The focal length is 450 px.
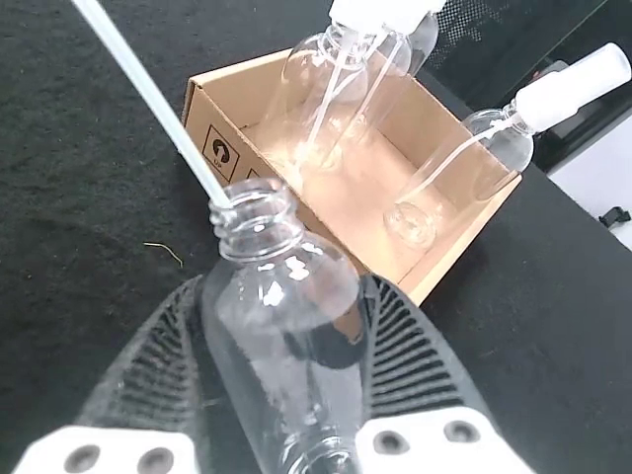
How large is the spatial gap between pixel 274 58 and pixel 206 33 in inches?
4.07

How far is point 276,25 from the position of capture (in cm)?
36.7

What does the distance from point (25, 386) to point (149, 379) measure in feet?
0.36

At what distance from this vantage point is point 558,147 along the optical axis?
1.38 meters

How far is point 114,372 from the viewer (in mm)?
95

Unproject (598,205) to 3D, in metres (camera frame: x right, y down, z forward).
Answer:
(0.864, -0.080, 1.350)

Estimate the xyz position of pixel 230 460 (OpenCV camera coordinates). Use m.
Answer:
(-0.033, 0.093, 0.184)

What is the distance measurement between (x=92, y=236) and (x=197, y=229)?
1.98 inches

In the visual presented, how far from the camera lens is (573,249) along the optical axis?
14.16 inches

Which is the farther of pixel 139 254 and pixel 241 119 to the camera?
pixel 241 119

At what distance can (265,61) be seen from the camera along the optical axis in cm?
25.0

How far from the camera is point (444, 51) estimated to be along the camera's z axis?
21.99 inches

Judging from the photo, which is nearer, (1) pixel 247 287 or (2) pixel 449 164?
(1) pixel 247 287

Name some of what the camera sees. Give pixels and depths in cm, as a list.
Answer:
- uncapped bottle [268,258]: 12.1 cm

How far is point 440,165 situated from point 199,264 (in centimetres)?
14.8

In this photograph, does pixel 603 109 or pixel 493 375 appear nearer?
pixel 493 375

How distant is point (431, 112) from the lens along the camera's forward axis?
0.31 m

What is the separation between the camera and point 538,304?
0.31 m
